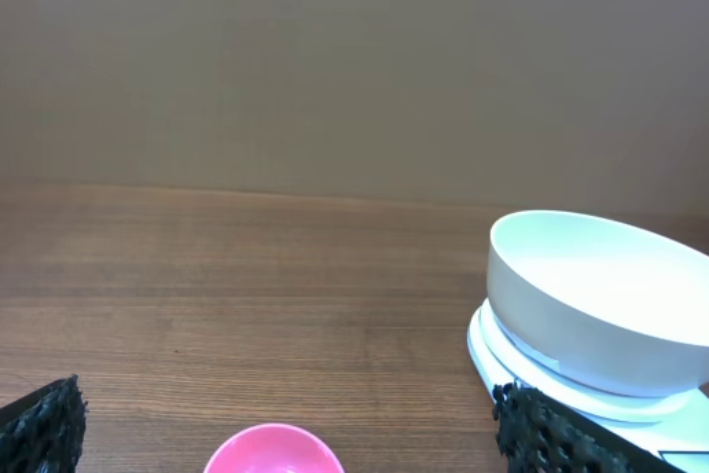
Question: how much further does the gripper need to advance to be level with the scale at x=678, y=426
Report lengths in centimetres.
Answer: About 13.5 centimetres.

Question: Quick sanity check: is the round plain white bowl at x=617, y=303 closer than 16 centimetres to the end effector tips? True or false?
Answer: false

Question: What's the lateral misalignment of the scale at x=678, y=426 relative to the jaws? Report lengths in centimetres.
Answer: It comes to 24.3 centimetres right.

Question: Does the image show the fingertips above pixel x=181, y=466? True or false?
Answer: True.

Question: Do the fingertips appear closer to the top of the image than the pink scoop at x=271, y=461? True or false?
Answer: True.

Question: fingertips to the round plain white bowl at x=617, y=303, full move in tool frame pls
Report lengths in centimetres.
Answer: Move the gripper 25.8 centimetres right, 12.6 centimetres down and 23.5 centimetres forward.

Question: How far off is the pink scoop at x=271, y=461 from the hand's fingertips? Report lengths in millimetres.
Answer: About 167 millimetres.

